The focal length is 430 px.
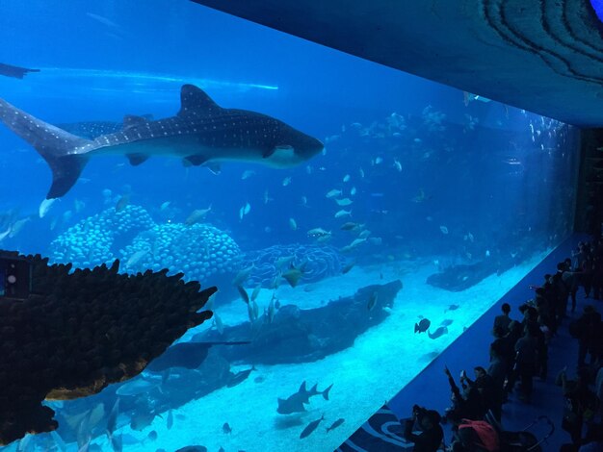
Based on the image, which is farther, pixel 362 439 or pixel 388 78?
pixel 388 78

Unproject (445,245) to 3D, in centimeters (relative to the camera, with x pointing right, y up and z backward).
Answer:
(837, -115, -2483)

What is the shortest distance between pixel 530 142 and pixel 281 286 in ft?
41.9

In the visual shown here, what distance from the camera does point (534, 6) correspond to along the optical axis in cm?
358

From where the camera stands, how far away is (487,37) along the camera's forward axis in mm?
4543

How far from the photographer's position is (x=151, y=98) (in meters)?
47.9

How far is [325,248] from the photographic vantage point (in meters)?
21.5

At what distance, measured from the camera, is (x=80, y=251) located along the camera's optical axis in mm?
15703

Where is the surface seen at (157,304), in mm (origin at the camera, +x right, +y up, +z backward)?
(-810, -441, -2402)

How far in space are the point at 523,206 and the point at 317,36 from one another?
61.1 ft

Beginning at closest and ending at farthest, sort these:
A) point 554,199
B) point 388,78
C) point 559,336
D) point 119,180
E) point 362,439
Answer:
1. point 362,439
2. point 559,336
3. point 554,199
4. point 119,180
5. point 388,78

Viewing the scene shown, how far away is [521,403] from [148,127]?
5748 millimetres

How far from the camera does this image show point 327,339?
1172cm

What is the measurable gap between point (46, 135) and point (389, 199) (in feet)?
86.2

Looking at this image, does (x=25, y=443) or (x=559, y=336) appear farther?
(x=559, y=336)

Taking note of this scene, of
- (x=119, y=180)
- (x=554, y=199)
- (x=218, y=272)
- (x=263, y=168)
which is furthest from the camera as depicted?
(x=119, y=180)

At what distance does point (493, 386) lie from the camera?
4301 mm

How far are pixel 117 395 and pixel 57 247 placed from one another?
32.4ft

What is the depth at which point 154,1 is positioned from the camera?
23.1 meters

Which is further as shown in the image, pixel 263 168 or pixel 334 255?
pixel 263 168

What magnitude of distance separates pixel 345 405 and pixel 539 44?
22.0ft

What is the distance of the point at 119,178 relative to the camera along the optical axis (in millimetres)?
53094

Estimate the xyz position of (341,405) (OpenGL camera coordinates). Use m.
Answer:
(0.77, -3.46, -8.23)
